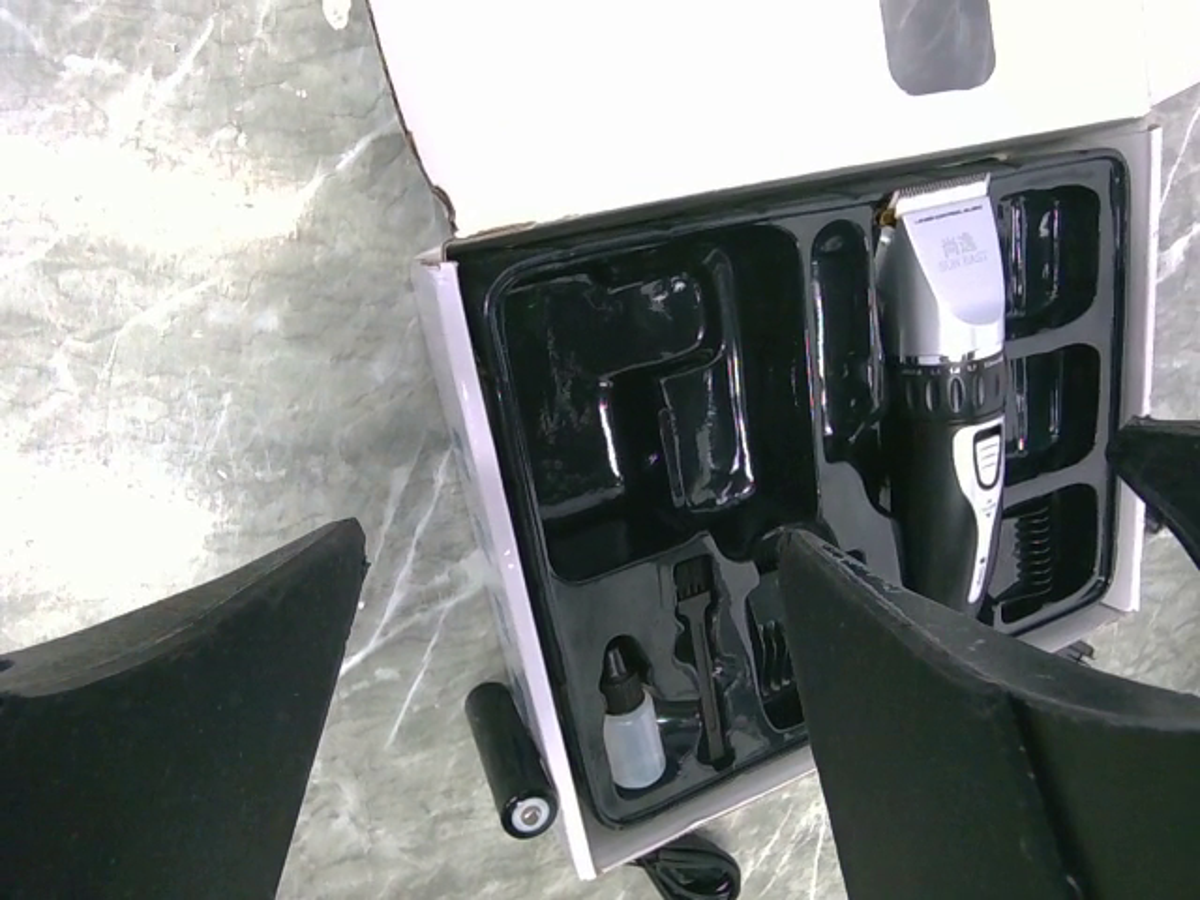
Input: How wide is the black cylindrical battery where the fingers would close on it?
1) 11.6 cm
2) 1.8 cm
3) 3.4 cm
4) 6.3 cm
Output: 2
Input: I'd like the distance from the camera to the black cylindrical battery.
1) 48.7 cm
2) 106.7 cm
3) 22.3 cm
Output: 3
